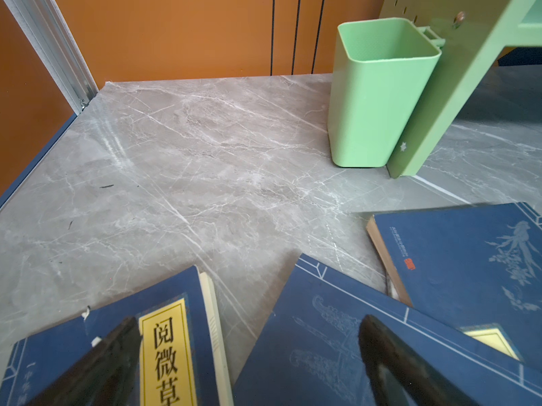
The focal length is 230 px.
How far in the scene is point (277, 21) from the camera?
1.157 feet

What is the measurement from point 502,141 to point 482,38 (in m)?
0.20

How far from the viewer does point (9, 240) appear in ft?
0.60

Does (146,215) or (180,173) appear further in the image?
(180,173)

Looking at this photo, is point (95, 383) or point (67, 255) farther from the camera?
point (67, 255)

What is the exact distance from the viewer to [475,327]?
5.87 inches

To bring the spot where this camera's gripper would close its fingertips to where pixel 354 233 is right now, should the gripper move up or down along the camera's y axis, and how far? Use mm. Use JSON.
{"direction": "up", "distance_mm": 25}

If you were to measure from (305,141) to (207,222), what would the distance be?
0.500ft

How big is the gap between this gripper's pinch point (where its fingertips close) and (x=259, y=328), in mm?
65

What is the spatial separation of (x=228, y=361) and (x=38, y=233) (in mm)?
201

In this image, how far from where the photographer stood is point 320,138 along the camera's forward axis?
284mm

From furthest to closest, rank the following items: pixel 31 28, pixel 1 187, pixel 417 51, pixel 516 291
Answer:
pixel 31 28 → pixel 1 187 → pixel 417 51 → pixel 516 291

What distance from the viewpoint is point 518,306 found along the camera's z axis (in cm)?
15.8

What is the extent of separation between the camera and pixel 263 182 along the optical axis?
0.24m

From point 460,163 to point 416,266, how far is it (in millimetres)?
159

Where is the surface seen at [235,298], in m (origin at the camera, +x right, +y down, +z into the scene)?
(-0.026, 0.064, 0.163)

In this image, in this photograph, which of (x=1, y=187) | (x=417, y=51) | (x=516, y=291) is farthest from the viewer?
(x=1, y=187)

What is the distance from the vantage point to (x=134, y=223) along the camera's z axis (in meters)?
0.20

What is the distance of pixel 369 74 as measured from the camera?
171mm

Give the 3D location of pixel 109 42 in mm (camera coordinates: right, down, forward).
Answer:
(-265, -246, 344)

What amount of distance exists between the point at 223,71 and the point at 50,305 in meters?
0.39

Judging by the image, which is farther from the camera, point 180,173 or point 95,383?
point 180,173

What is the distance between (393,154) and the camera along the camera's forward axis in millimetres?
238

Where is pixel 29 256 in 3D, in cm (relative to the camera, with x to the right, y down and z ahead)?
(-20.4, 4.2, 17.5)

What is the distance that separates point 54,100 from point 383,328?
0.49 meters

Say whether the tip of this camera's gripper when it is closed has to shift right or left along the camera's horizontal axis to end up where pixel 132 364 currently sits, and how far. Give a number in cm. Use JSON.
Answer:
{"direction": "left", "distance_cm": 4.4}

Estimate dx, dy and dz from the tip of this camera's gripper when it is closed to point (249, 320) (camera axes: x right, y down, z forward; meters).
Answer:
(-0.006, 0.025, 0.061)
